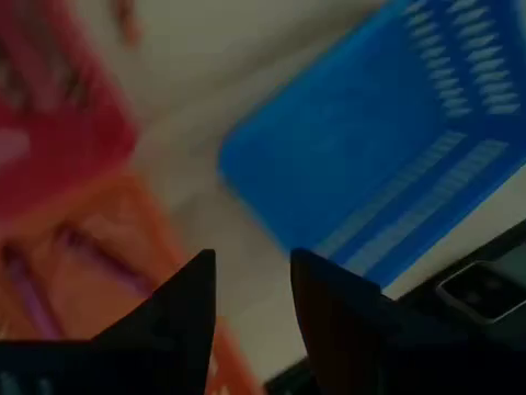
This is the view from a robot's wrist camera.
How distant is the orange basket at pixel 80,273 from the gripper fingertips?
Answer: The fingertips are 12.7 cm from the orange basket at pixel 80,273.
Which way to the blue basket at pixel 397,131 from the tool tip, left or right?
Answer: Right, as far as I can tell.
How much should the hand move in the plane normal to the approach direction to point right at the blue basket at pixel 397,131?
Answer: The alignment correction needed for the blue basket at pixel 397,131 in the gripper frame is 10.0 cm right and 2.0 cm up.
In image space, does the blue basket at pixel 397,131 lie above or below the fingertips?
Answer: The blue basket at pixel 397,131 appears above the fingertips in the picture.
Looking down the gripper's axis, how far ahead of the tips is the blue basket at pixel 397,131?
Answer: Something like 13.2 cm.
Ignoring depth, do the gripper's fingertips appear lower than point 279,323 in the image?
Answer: No.
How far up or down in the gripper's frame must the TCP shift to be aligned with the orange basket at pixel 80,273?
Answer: The up/down offset of the orange basket at pixel 80,273 from the tool axis, in gripper coordinates, is 4.9 cm down.
